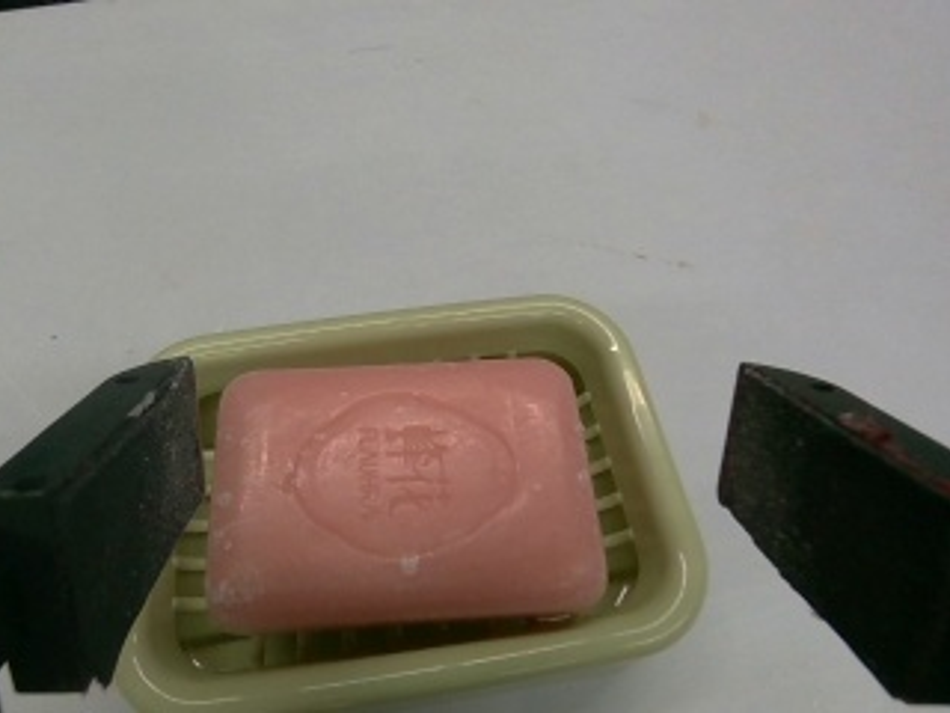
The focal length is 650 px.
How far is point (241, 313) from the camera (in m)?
0.196
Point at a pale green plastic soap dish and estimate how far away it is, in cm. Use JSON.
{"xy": [191, 666], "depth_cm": 12.5}
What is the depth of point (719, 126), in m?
0.237
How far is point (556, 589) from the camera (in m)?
0.120
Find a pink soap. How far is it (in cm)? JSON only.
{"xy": [405, 500], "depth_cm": 12.3}
